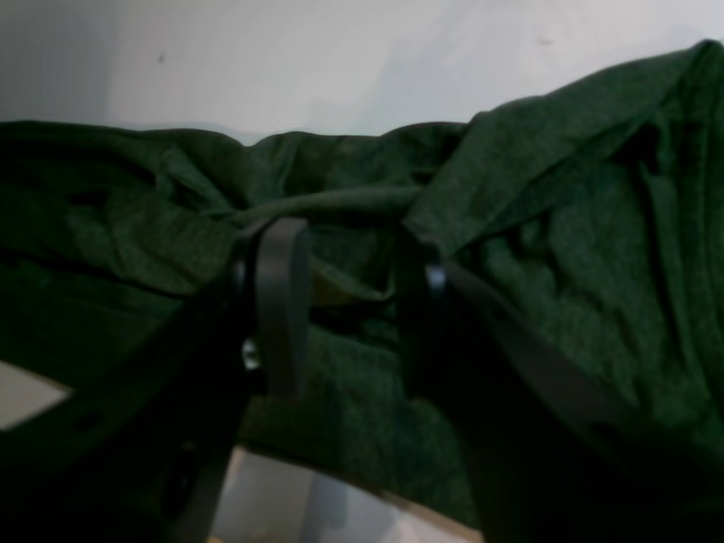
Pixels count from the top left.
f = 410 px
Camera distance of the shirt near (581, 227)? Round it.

Estimated at 19 centimetres.

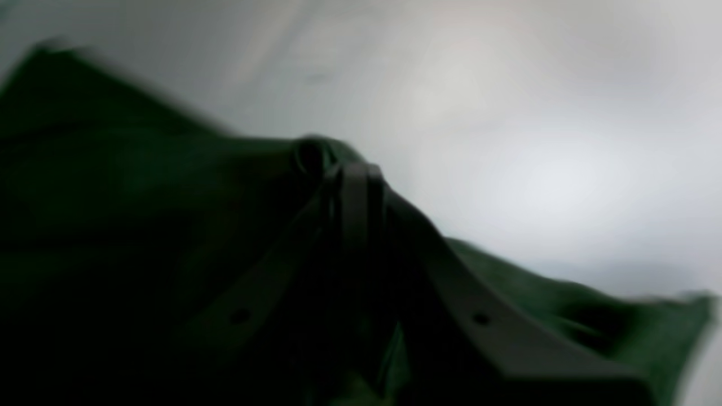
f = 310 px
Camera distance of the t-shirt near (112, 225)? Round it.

Estimated at 14 centimetres.

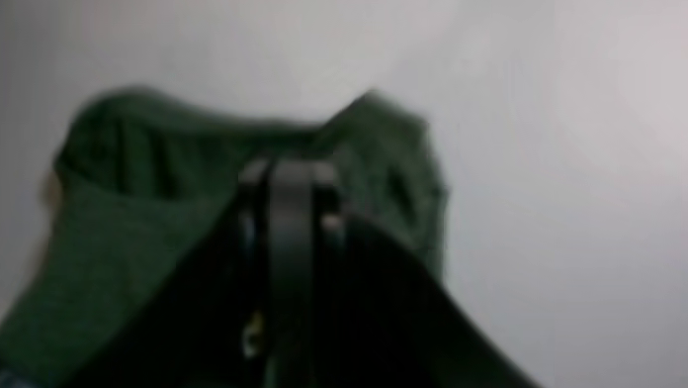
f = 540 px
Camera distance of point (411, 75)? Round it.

Estimated at 28 centimetres.

